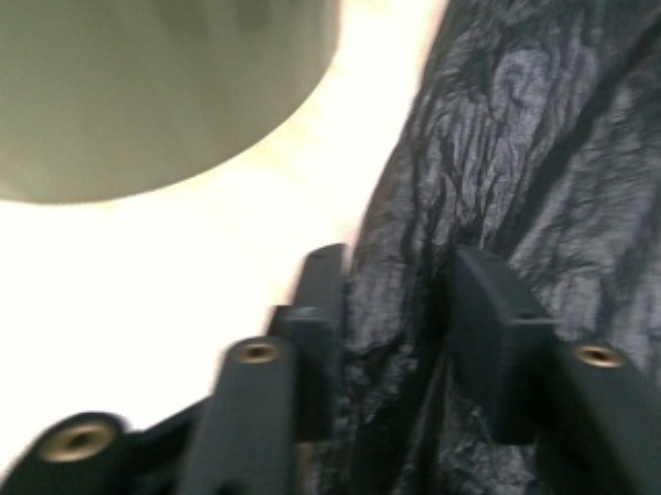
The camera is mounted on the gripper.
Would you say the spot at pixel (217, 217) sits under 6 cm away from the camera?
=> nope
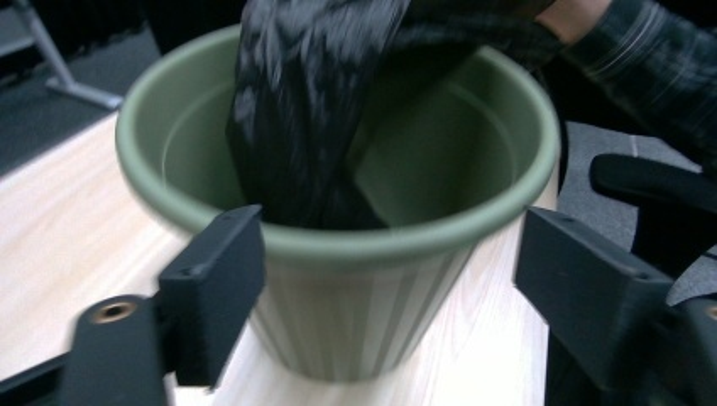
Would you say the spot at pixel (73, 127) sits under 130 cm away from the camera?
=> nope
